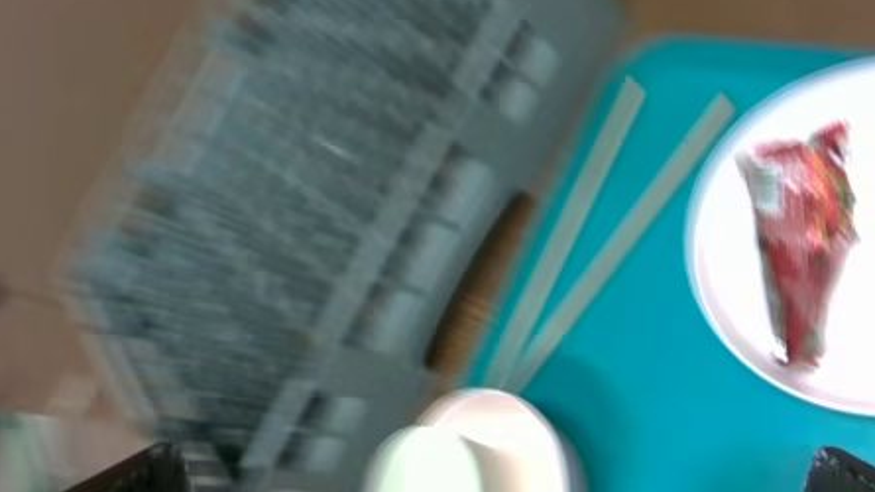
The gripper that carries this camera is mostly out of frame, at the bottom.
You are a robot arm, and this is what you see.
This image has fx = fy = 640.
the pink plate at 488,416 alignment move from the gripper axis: 0.5cm left and 18.6cm down
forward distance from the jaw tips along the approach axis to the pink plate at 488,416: 24.0cm
